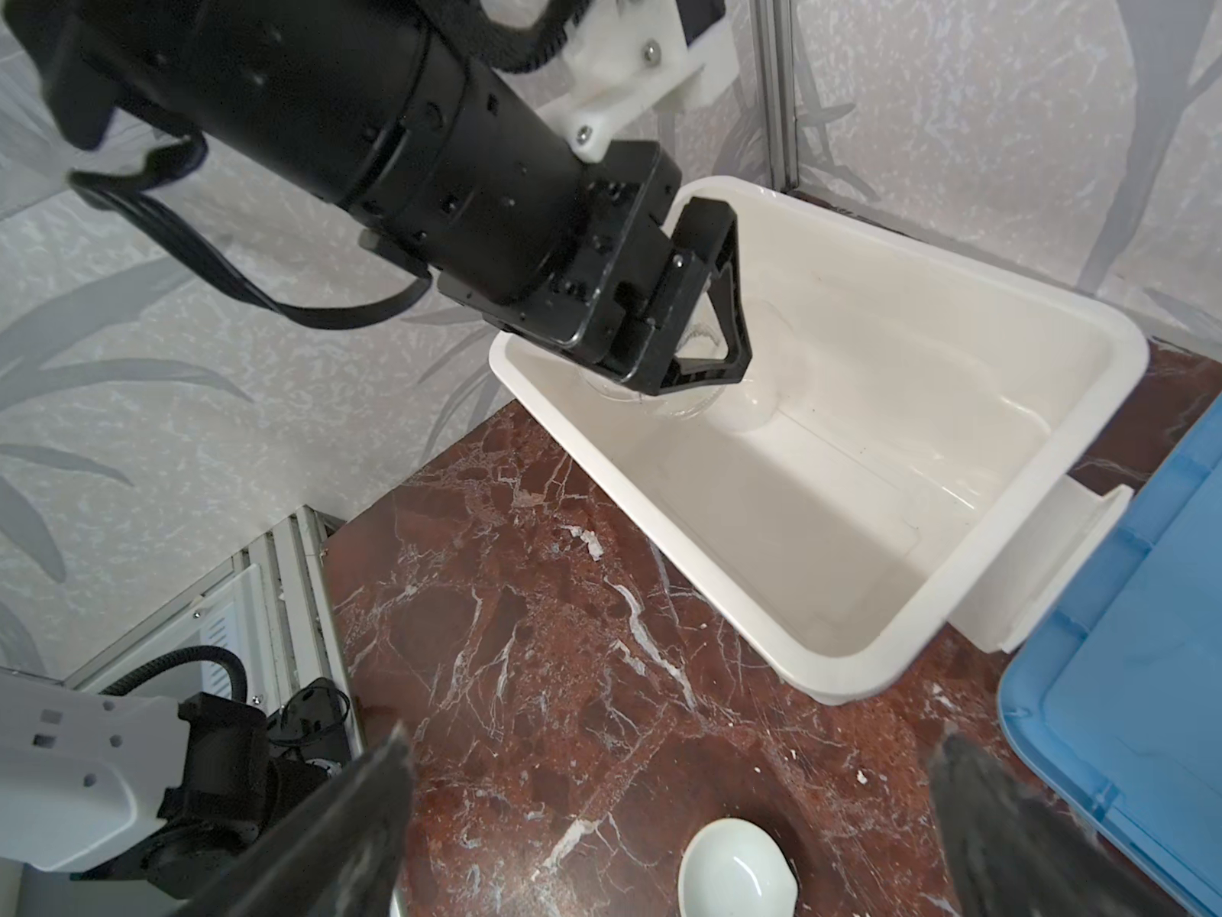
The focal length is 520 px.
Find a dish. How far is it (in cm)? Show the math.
Pixel: (736, 873)
Edge pixels: (680, 867), (789, 867)
Apparent size = 789 − 680 = 109 px
Physical size ≈ 6.3 cm
Depth = focal length × physical size ÷ apparent size = 520 × 6.3 ÷ 109 = 30.1 cm
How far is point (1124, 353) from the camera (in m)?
0.241
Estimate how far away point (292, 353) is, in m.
0.511
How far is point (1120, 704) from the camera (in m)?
0.305
